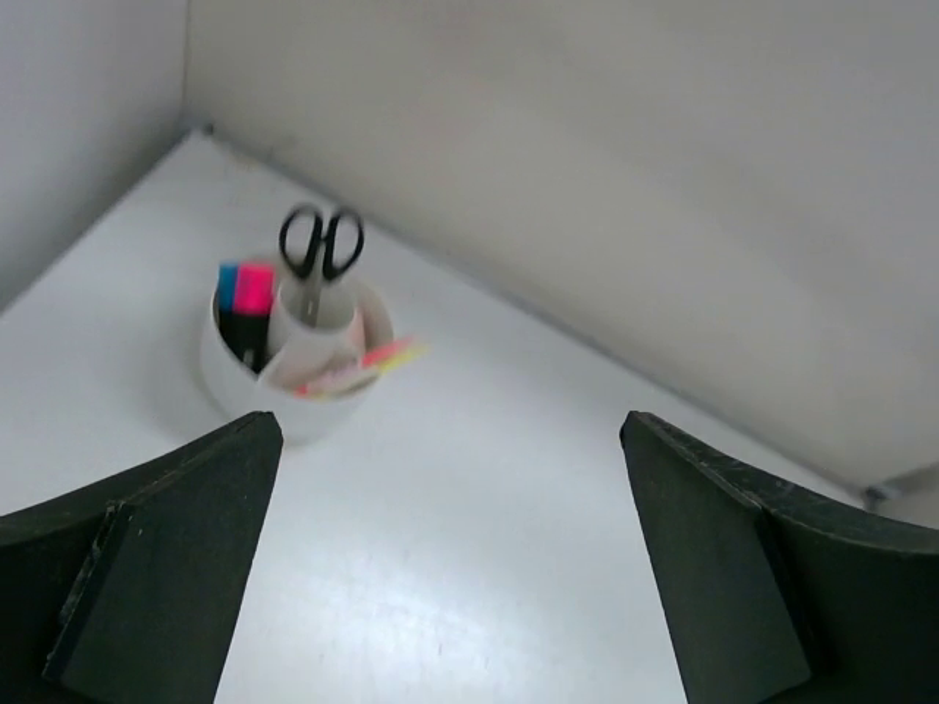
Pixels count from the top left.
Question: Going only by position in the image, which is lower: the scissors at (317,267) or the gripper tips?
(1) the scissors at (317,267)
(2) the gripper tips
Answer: (2) the gripper tips

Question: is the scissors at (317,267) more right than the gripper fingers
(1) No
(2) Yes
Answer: (1) No

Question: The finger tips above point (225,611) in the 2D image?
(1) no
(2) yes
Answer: (2) yes

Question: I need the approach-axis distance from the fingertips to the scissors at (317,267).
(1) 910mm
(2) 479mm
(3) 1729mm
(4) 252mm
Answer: (4) 252mm

